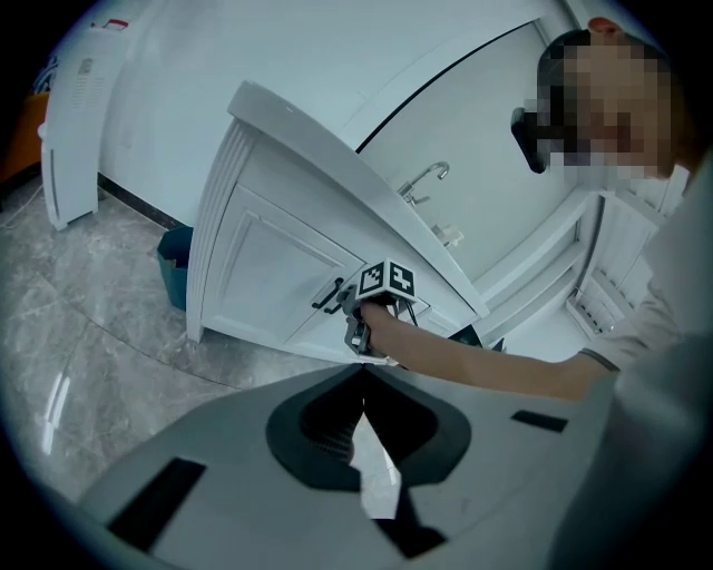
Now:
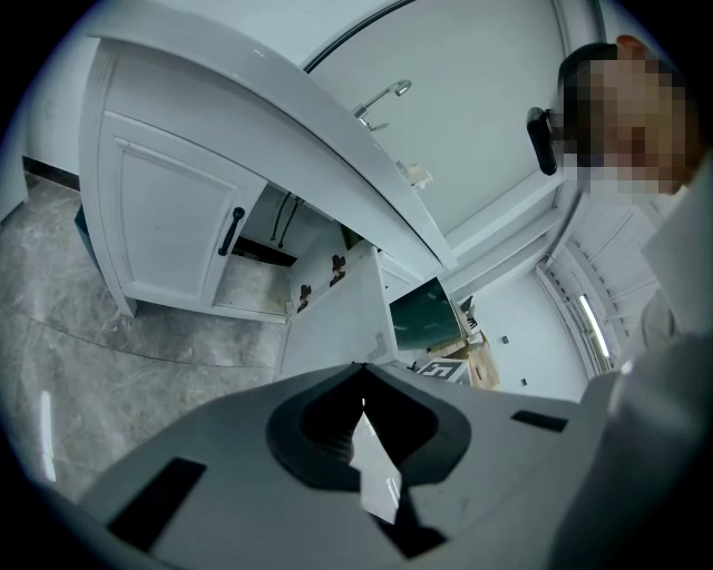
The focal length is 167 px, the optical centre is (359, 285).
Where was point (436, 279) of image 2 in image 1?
[470, 327]
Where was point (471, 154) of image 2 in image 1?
[494, 207]
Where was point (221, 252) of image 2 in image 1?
[316, 305]
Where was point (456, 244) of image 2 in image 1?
[484, 289]
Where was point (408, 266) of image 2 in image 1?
[446, 315]
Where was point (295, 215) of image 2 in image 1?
hidden
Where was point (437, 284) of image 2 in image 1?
[471, 331]
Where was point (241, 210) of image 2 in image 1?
[341, 280]
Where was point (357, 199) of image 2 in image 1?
[420, 274]
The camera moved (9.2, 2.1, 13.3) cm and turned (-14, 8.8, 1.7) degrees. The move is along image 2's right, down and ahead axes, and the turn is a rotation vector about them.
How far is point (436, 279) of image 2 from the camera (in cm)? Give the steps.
In image 1: (470, 327)
Lens distortion: too large to triangulate
Depth ≈ 78.4 cm
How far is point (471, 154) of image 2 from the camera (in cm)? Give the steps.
In image 1: (494, 207)
Lens distortion: too large to triangulate
Depth ≈ 79.3 cm
